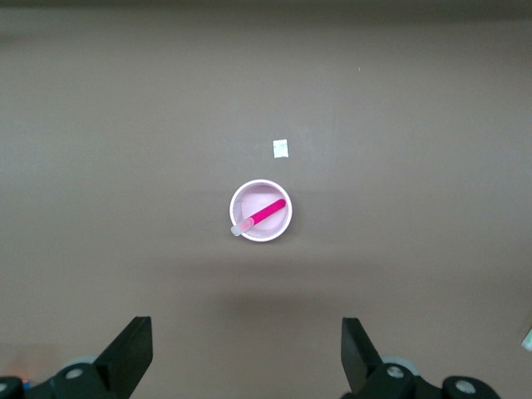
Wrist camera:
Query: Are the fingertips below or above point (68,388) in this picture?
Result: The fingertips appear above point (68,388) in the picture.
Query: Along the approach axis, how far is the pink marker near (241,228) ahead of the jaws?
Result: 30.8 centimetres along the approach axis.
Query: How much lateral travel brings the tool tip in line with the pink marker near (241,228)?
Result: Looks like 3.0 centimetres left.
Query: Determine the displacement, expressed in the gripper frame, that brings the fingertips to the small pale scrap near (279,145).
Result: It's 2.9 centimetres right, 12.7 centimetres up and 40.6 centimetres forward in the gripper's frame.
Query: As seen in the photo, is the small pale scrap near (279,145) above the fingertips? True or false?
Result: True.
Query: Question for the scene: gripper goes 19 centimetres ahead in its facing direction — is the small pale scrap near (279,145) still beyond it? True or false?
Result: true
